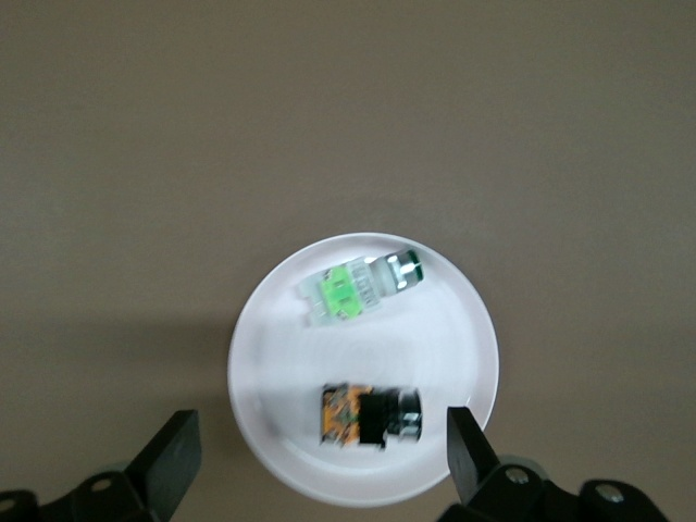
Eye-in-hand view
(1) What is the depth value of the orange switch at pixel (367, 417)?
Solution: 27.3 centimetres
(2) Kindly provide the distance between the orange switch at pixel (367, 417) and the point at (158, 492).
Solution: 17.2 centimetres
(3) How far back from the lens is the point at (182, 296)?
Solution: 29.7 centimetres
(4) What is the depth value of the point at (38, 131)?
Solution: 29.4 centimetres
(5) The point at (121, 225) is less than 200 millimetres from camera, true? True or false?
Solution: false
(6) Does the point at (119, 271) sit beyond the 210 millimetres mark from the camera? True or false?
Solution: true
